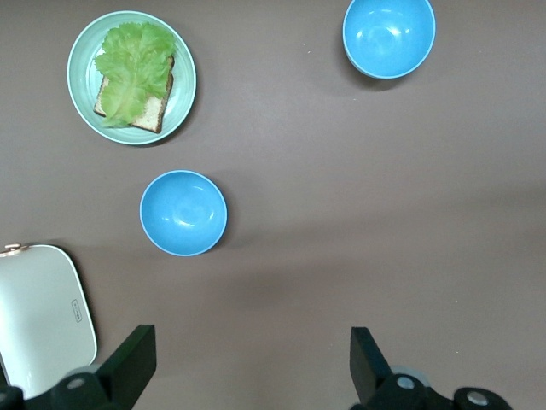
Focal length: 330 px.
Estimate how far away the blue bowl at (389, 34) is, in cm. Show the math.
Actual span ~ 13.3 cm
Edges: (343, 39), (433, 39)
Span in pixels = 433 - 343 = 90 px
Distance = focal length * actual span / span in pixels = 330 * 13.3 / 90 = 48.8 cm
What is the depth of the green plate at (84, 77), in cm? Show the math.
Actual span ~ 19.8 cm
Edges: (67, 78), (195, 78)
Span in pixels = 195 - 67 = 128 px
Distance = focal length * actual span / span in pixels = 330 * 19.8 / 128 = 51.0 cm
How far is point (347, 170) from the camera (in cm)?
55.4
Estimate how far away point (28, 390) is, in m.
0.438
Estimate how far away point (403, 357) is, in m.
0.600
